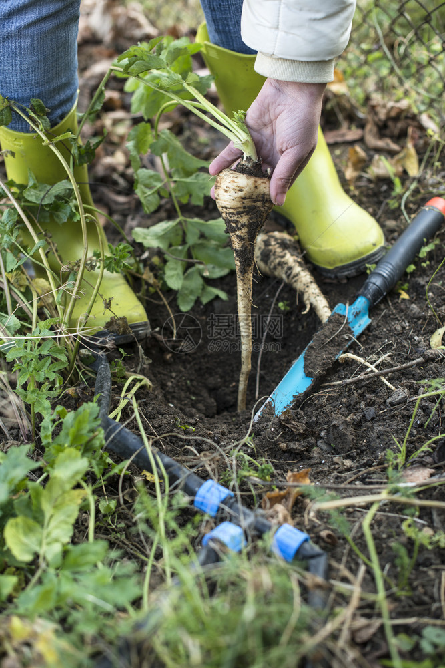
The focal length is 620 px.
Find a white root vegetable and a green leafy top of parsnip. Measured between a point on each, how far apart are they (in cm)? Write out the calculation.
White root vegetable: at (243, 235), depth ≈ 68.6 cm
Green leafy top of parsnip: at (182, 85), depth ≈ 67.5 cm
Offset across the image ≈ 17.4 cm
Depth offset = 68.6 − 67.5 = 1.1 cm
Straight-line distance = √(offset across the image² + depth offset²) = √(17.4² + 1.1²) = 17.4 cm
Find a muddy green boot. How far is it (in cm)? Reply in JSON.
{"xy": [312, 188], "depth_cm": 82.5}
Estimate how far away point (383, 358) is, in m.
0.680
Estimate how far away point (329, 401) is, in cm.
66.8
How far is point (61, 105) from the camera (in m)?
0.729
